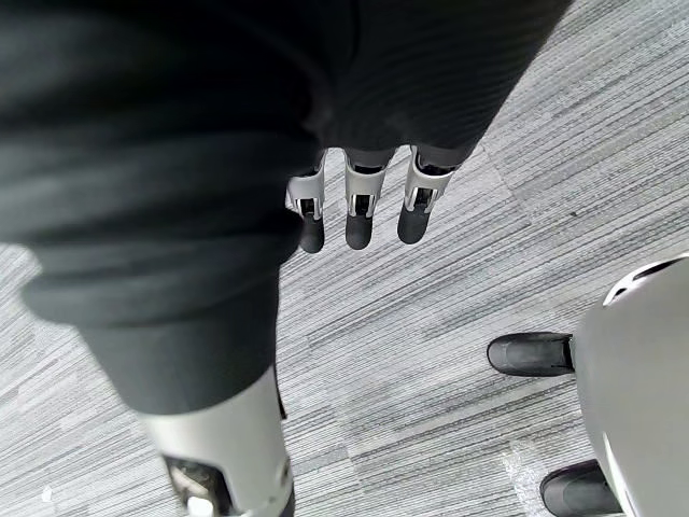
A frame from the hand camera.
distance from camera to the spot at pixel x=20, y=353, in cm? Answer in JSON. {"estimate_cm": 107}
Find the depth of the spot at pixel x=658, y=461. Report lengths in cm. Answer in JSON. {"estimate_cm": 8}
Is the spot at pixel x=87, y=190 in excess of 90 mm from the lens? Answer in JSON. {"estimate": false}
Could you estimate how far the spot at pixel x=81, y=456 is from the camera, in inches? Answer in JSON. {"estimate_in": 35}
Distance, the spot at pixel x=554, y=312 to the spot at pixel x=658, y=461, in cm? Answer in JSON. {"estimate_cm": 51}
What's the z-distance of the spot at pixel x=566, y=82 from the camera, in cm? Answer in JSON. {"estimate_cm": 55}
